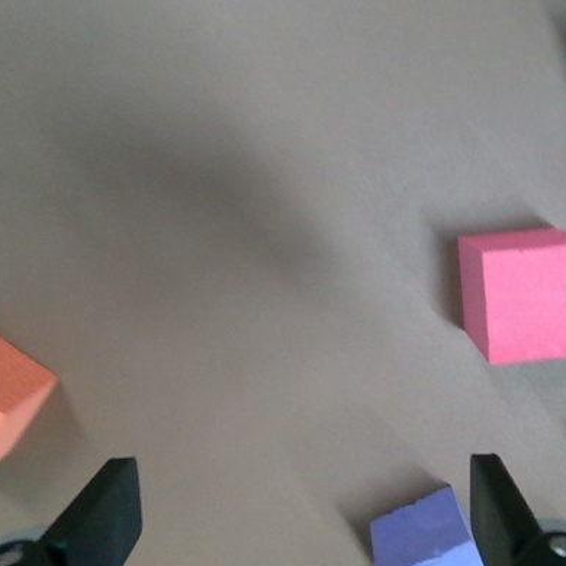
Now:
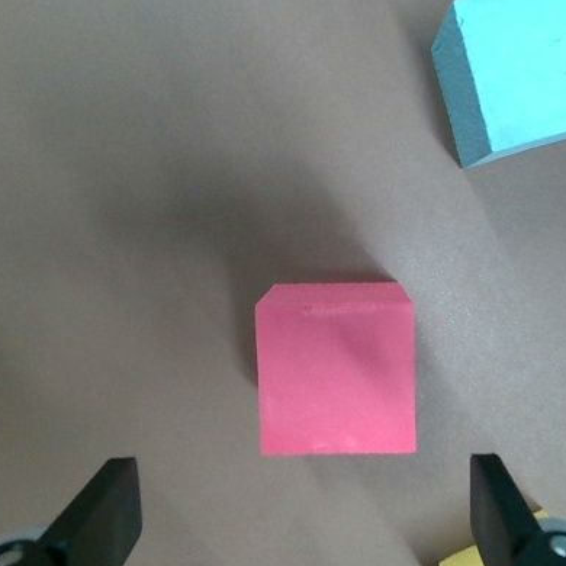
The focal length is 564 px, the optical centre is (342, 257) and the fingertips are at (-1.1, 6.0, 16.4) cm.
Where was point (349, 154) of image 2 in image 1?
[511, 126]
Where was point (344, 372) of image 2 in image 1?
[549, 298]
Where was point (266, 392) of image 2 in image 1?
[492, 317]
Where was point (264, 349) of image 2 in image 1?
[491, 284]
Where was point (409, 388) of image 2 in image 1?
out of view
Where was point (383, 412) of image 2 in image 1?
out of view
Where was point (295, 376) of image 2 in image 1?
[513, 304]
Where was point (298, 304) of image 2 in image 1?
[514, 249]
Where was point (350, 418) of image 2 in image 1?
[555, 332]
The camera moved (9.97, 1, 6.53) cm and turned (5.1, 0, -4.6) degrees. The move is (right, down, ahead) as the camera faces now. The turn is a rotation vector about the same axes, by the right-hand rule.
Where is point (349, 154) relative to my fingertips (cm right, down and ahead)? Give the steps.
In image 1: (511, 126)
Lens distortion: small
Without the rotation = (511, 126) rotated by (-5.1, 0, 4.6) degrees = (516, 192)
Parallax in x = 516 - 349 = 167 px
Pixels from centre = 516 - 342 = 174 px
Depth = (focal length * move right - pixels from centre * move ahead) / parallax = (564 * 9.97 - 174 * 6.53) / 167 = (5623.08 - 1136.22) / 167 = 4486.86 / 167 = 26.9 cm
Right of the camera = (x - centre x) * depth / focal length = (349 - 342) * 26.9 / 564 = 0.3 cm
Down from the camera = (y - centre y) * depth / focal length = (154 - 257) * 26.9 / 564 = -4.9 cm
Offset = (right, down, depth) - fingertips = (0.3, -4.9, 26.9) - (-1.1, 6.0, 16.4) = (1.4, -10.9, 10.5) cm
Is that point where the fingertips would close? no
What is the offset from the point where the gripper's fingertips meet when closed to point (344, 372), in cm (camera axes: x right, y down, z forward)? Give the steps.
In image 1: (549, 298)
Lens distortion: small
Without the rotation = (549, 298) rotated by (-5.1, 0, 4.6) degrees = (545, 366)
Parallax in x = 545 - 344 = 201 px
Pixels from centre = 545 - 342 = 203 px
Depth = (focal length * move right - pixels from centre * move ahead) / parallax = (564 * 9.97 - 203 * 6.53) / 201 = (5623.08 - 1325.59) / 201 = 4297.49 / 201 = 21.4 cm
Right of the camera = (x - centre x) * depth / focal length = (344 - 342) * 21.4 / 564 = 0.1 cm
Down from the camera = (y - centre y) * depth / focal length = (372 - 257) * 21.4 / 564 = 4.4 cm
Offset = (right, down, depth) - fingertips = (0.1, 4.4, 21.4) - (-1.1, 6.0, 16.4) = (1.2, -1.6, 5.0) cm
Is that point where the fingertips would close? no
